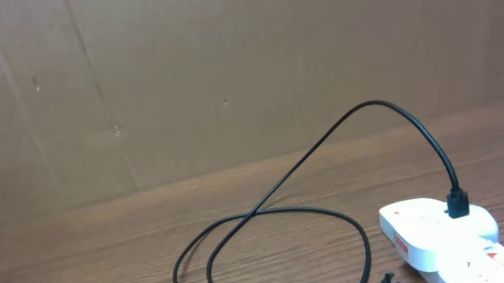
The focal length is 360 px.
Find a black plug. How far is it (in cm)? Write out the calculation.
Position in the image: (459, 203)
Endpoints: (458, 189), (458, 217)
Apparent size = 217 - 189 = 28 px
Physical size ≈ 2.4 cm
Depth = focal length * physical size / apparent size = 360 * 2.4 / 28 = 30.9 cm
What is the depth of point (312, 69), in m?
0.570
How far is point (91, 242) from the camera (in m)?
0.534
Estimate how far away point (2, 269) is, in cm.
53.9
